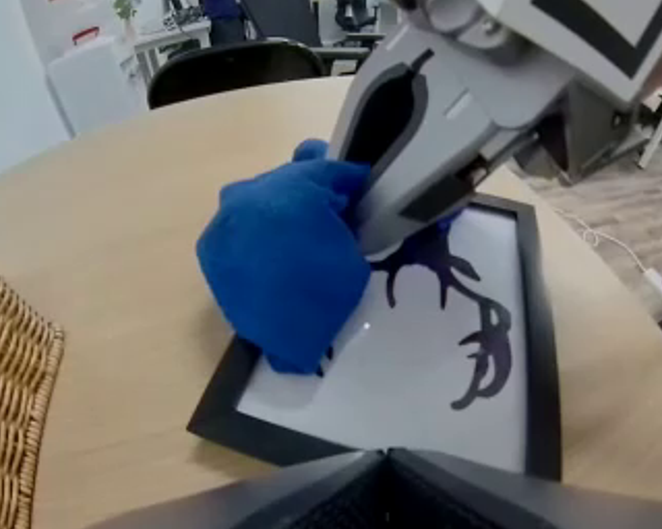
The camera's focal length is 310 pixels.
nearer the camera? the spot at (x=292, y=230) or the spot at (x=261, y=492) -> The spot at (x=261, y=492).
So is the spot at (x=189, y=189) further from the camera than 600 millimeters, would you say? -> no
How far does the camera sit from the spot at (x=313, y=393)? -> Close to 126 millimeters.
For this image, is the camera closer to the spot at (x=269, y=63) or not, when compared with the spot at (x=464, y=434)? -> no
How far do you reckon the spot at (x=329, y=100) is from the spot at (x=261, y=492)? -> That's roughly 413 millimeters.
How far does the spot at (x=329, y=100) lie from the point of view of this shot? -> 382 millimeters, roughly.
